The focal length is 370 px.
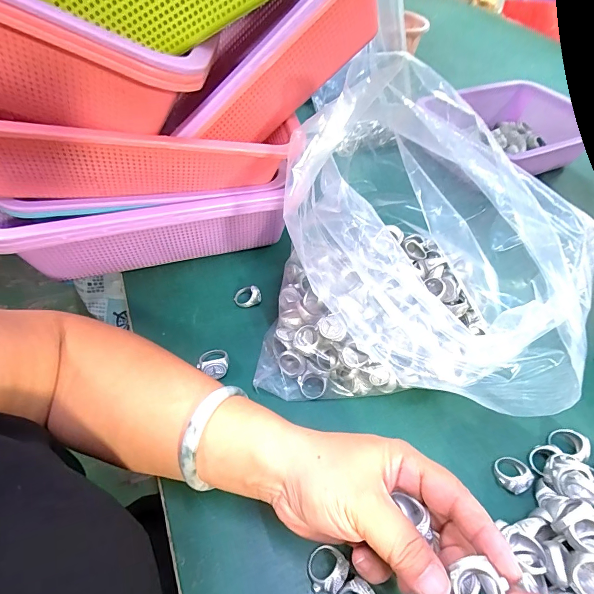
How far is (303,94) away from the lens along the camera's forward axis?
0.356 m

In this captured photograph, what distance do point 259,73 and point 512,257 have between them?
0.800ft

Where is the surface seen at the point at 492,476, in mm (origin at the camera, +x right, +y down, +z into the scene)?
(154, 141, 281)

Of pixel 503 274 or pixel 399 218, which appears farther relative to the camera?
pixel 399 218

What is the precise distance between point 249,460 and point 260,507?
0.239ft

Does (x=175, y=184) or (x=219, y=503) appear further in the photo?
(x=175, y=184)

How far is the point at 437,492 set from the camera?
0.191 metres

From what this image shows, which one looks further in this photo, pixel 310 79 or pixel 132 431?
pixel 310 79

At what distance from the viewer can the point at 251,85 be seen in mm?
306

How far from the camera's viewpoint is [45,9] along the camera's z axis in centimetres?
20.1

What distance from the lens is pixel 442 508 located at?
190mm

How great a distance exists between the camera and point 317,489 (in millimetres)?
189

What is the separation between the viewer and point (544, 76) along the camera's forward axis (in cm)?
92.0

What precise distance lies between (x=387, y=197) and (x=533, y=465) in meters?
0.274

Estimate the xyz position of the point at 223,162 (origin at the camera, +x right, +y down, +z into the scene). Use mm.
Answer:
(-66, -120, 337)

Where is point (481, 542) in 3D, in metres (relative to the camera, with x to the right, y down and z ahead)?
(0.089, 0.119, 0.172)

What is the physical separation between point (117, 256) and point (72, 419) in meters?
0.170

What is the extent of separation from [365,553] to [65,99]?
0.338 m

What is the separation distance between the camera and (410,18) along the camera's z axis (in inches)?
32.09

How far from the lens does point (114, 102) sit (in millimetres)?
263

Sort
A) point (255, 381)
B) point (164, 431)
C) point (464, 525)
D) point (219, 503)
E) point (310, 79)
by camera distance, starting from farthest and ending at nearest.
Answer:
1. point (310, 79)
2. point (255, 381)
3. point (219, 503)
4. point (164, 431)
5. point (464, 525)

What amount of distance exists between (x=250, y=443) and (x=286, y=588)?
103 millimetres

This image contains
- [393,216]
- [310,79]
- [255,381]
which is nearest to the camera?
[255,381]
